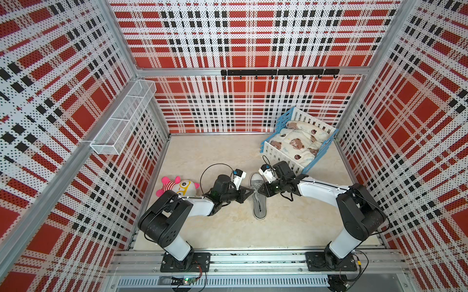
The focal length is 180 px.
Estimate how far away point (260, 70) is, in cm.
89.8
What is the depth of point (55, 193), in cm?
50.8
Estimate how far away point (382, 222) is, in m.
0.48
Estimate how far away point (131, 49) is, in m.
0.84
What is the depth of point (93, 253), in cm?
67.0
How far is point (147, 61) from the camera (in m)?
0.88
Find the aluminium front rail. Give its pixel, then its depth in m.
(121, 263), 0.766 m
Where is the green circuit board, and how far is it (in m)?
(174, 280), 0.736 m
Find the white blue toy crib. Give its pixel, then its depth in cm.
(298, 138), 105.1 cm
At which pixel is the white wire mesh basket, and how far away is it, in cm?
(111, 139), 69.8 cm
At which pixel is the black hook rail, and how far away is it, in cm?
(240, 72), 89.5 cm
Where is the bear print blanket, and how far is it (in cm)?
(303, 143), 103.7 cm
